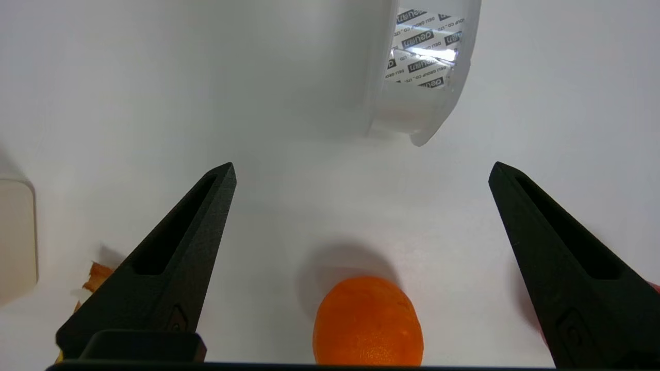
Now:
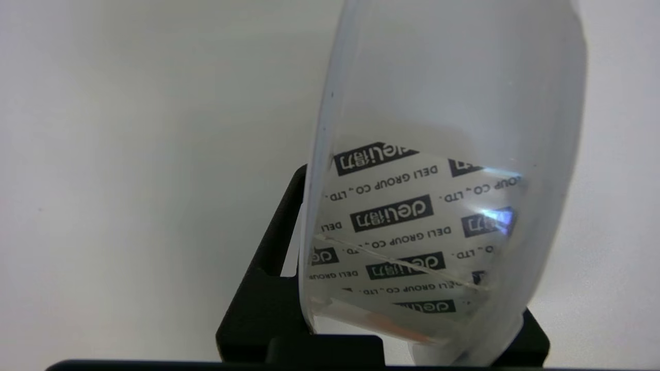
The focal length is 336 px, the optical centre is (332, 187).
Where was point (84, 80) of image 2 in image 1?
out of view
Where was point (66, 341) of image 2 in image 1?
[155, 171]
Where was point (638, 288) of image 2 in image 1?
[543, 176]
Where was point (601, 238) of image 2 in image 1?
[525, 140]
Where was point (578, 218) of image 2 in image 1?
[512, 125]
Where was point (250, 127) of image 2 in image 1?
[313, 36]
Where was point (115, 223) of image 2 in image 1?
[207, 89]
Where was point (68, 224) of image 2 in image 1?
[174, 86]
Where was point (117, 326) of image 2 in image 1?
[194, 164]
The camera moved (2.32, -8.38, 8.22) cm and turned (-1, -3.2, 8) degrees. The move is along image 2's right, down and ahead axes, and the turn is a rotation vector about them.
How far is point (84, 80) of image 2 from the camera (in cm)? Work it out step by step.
Match in image 1: out of view, so can't triangulate
Estimated depth ≈ 16.3 cm
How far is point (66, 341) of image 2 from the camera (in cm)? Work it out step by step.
Match in image 1: (155, 171)
Lens distortion: small
Corrected for the turn = (155, 171) rotated by (1, 3.2, -8) degrees = (177, 189)
Shift in y = 189 - 341 = -152 px
Pixels from centre = 189 - 187 = 2 px
Depth = (focal length · move down - pixels from centre · move ahead) / shift = (336 · (-8.38) - 2 · 8.22) / (-152) = (-2815.68 - 16.44) / (-152) = -2832.12 / (-152) = 18.6 cm
